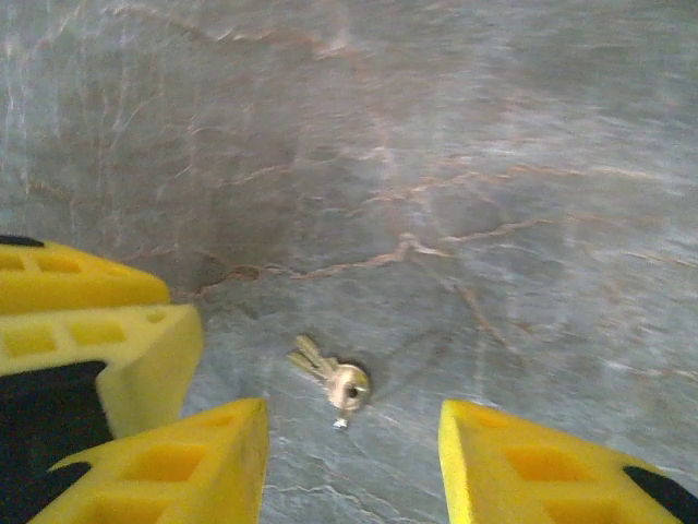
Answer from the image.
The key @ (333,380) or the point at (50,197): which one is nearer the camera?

key @ (333,380)

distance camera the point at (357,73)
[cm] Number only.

13

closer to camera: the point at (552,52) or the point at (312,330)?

point at (552,52)

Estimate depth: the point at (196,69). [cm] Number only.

15

